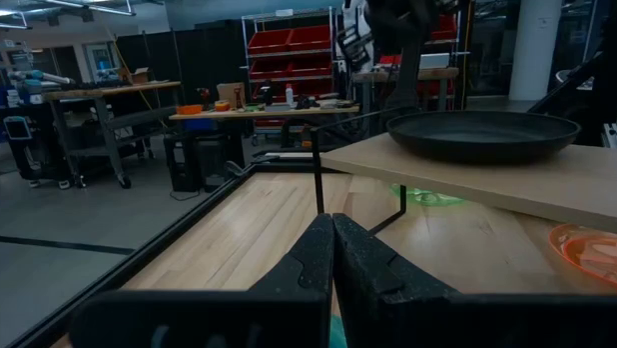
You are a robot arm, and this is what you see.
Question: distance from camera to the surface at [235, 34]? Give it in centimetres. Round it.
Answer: The surface at [235, 34] sits about 402 centimetres away.

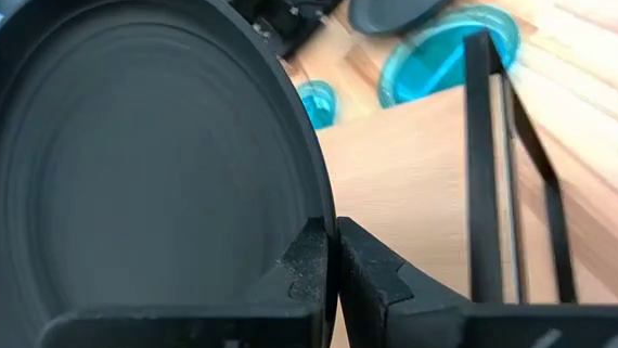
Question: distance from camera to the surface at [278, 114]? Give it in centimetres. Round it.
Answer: The surface at [278, 114] sits about 12 centimetres away.

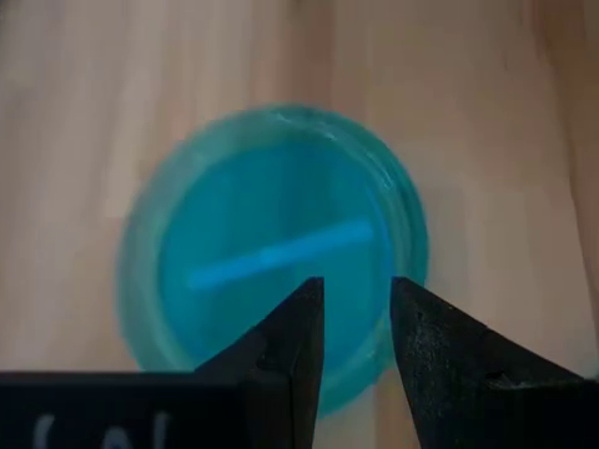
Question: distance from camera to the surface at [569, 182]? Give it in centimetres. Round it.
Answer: The surface at [569, 182] sits about 18 centimetres away.

